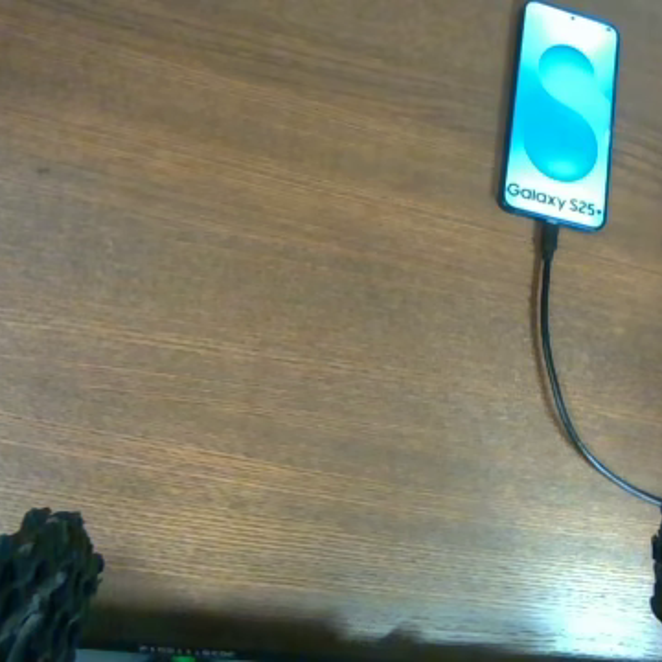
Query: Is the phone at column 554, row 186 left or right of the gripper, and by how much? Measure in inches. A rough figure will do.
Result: 5 to the right
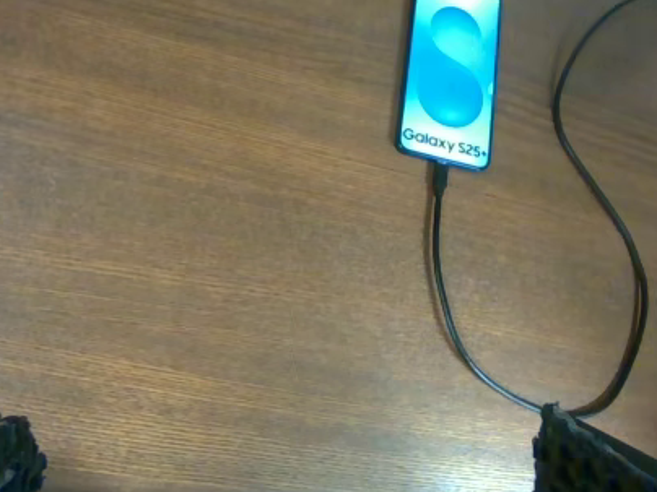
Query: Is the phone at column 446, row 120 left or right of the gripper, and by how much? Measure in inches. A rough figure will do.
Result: 5 to the right
